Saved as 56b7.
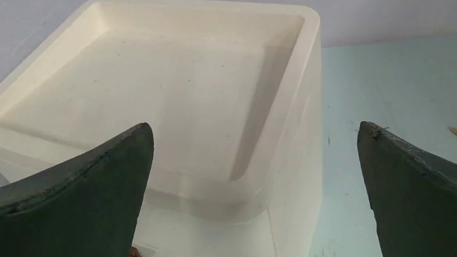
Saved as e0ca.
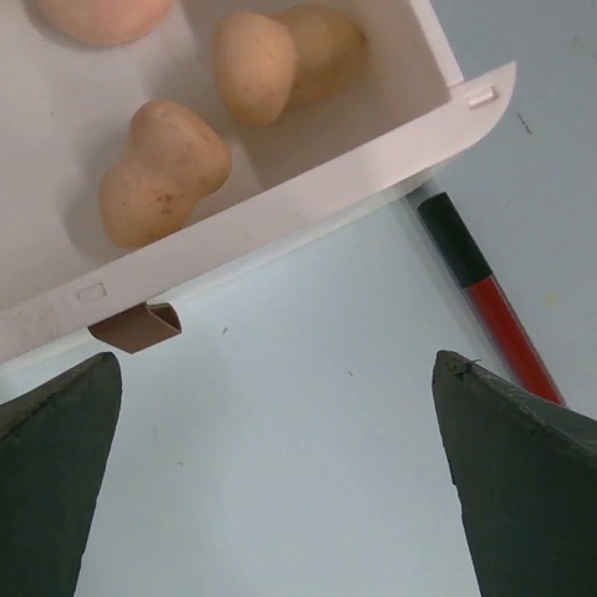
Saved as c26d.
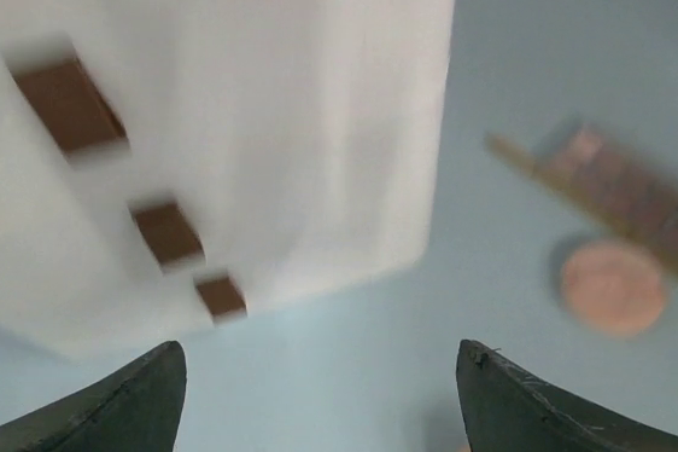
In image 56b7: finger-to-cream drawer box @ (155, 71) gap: 0.21m.
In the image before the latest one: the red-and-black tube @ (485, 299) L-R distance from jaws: 0.08m to the right.
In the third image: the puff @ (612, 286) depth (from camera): 0.31m.
